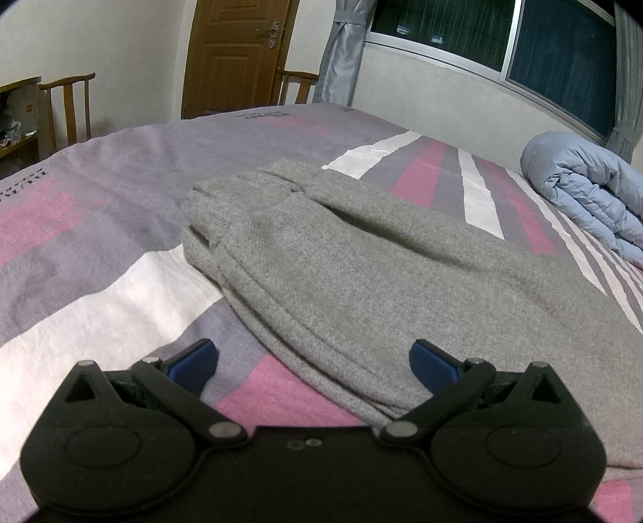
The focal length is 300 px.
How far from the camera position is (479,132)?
129.1cm

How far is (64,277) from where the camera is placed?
0.134 meters

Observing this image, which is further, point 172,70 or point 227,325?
point 172,70

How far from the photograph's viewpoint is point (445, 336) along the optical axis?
6.02 inches

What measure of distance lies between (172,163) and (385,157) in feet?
1.153

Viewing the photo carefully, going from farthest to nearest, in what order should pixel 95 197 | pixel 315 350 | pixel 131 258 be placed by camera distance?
1. pixel 95 197
2. pixel 131 258
3. pixel 315 350

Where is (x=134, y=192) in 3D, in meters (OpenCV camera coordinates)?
(-0.162, -0.073, 0.227)

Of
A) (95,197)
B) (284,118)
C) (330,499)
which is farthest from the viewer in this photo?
(284,118)

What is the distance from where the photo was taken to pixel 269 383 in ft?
0.390

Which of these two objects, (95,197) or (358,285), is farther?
(95,197)

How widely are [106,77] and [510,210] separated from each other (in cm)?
204.9

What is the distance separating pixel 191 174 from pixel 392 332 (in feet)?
0.818

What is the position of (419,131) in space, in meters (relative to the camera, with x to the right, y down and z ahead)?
(0.567, -0.766, 1.412)

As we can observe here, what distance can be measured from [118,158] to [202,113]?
1848mm

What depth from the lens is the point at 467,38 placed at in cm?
108.4

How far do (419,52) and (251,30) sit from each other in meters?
1.006

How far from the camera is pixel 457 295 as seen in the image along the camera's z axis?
178 millimetres

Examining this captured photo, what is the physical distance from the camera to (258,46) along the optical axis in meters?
1.401

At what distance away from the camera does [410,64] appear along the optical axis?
49.37 inches

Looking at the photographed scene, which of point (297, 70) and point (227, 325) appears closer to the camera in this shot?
point (227, 325)

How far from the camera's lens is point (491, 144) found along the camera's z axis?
129.2 cm

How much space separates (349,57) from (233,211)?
155.3 centimetres

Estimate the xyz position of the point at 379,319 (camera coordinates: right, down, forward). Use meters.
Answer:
(0.034, 0.024, 0.153)
